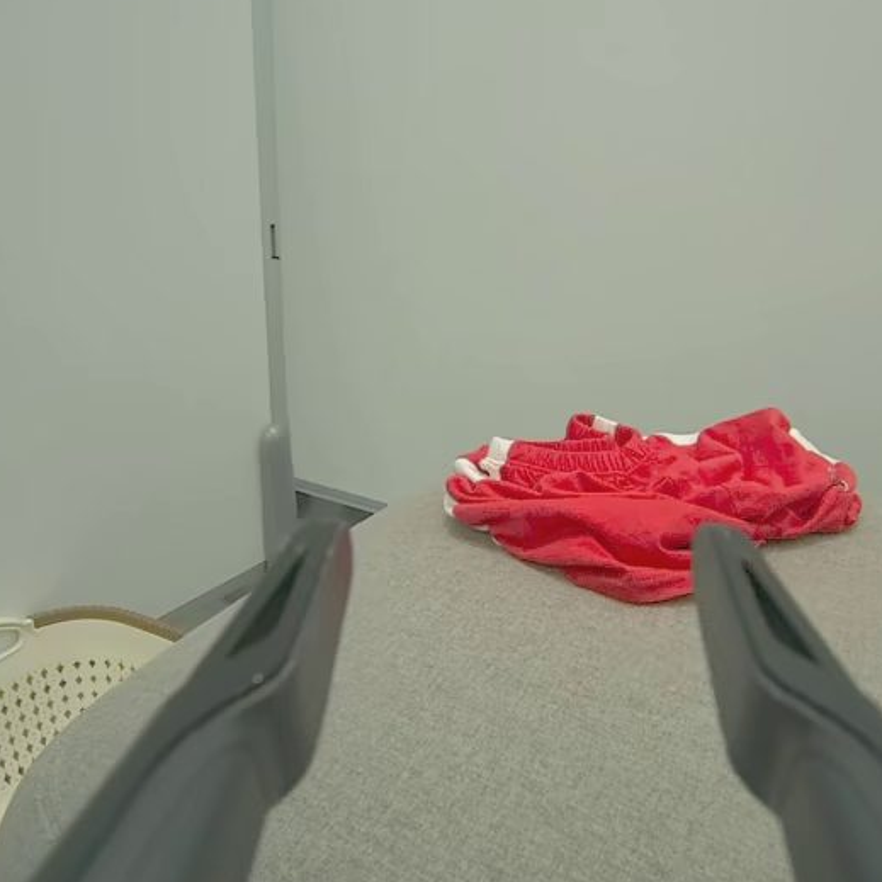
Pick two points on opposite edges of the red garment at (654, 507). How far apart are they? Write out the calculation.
Real size: about 24.4 cm
Endpoints: (453, 514), (859, 500)
Size in the image = sqrt((859 - 453)^2 + (514 - 500)^2) = 406 px
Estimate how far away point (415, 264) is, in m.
1.05
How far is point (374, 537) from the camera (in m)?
0.50
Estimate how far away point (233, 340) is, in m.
0.89
